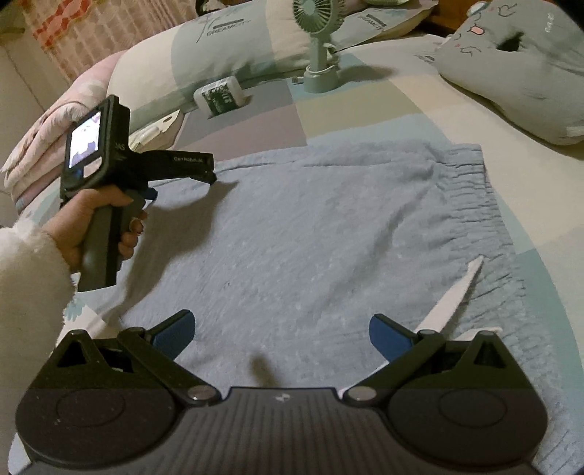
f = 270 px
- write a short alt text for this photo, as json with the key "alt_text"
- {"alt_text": "a hand holding a black gripper device with a screen over a grey cloth on a bed, with a small green fan and pillows behind"}
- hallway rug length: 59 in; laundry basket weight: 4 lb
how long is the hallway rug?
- 59 in
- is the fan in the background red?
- no, the fan is green.
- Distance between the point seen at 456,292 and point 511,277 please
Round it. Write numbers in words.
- Four centimetres
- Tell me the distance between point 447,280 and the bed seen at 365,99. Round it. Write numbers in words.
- Thirty-three centimetres
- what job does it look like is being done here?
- it looks like someone is using handheld grippers to spread out or fold a grey cloth on a bed.
